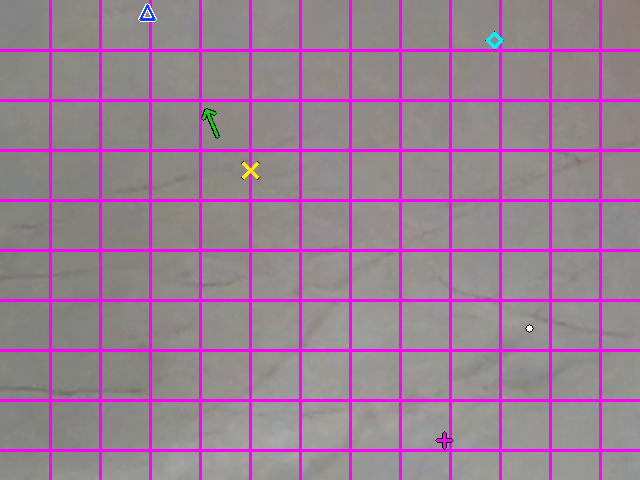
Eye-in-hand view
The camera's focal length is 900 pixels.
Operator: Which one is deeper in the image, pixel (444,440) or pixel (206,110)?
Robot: Farther: pixel (444,440)
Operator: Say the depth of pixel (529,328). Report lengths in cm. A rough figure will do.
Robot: I'd say 22cm.
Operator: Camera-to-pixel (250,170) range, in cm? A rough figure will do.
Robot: It's 19cm away.
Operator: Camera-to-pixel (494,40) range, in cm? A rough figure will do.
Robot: Close to 20cm.
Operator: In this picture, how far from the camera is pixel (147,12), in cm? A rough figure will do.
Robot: That's 17cm.
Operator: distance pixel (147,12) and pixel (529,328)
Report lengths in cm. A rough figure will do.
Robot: Estimated: 12cm.
